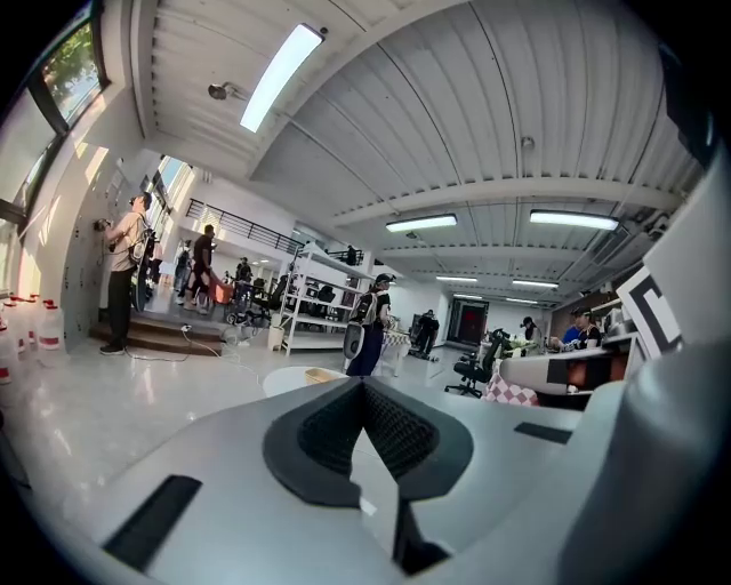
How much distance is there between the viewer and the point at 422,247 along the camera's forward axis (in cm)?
404.0

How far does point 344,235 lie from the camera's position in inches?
153.22

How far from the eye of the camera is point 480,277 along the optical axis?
15.194 feet

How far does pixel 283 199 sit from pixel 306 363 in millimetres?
2850

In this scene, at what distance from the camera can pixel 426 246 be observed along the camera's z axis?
3838mm

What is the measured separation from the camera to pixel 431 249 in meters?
3.858

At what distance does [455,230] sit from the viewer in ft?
9.499

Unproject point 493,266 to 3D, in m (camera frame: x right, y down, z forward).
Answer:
(3.630, -0.758, 3.889)

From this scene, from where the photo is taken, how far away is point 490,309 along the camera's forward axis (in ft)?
17.430

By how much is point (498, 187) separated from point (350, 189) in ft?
6.831

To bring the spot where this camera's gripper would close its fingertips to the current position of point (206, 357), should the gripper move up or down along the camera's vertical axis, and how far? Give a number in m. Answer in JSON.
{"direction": "down", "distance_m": 0.711}

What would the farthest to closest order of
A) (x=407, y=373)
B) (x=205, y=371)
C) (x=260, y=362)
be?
(x=407, y=373)
(x=260, y=362)
(x=205, y=371)

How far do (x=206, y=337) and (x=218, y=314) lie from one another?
1.203 metres

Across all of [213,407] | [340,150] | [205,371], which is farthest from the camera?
[340,150]

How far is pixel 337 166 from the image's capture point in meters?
2.006

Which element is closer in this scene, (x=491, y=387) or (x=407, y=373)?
(x=491, y=387)

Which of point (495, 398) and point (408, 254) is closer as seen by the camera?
point (495, 398)

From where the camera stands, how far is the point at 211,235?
2.569m

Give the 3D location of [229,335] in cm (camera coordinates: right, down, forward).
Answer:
(-210.3, 65.6, 237.1)

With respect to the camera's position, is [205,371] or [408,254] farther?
[408,254]

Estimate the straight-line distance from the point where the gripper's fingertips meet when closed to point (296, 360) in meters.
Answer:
2.769

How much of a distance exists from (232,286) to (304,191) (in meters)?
2.478

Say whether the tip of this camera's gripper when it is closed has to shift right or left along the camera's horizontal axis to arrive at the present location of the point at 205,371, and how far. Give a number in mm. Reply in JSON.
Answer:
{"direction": "left", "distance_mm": 1604}

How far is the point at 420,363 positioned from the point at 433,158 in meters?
4.036

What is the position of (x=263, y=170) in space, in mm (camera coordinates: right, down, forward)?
(-1527, -1996, 2194)

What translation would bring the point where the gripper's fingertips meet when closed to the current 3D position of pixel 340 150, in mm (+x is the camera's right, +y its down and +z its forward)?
(-222, -1815, 1610)

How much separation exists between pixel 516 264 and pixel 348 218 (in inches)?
164.38
